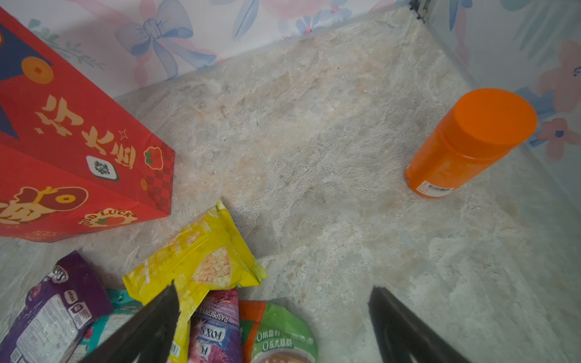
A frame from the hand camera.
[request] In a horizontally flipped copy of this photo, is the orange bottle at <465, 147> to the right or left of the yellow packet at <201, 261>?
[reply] left
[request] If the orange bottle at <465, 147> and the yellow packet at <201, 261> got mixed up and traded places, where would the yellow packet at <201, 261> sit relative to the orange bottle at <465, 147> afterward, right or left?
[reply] right
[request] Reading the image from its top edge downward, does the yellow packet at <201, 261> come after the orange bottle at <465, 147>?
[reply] yes
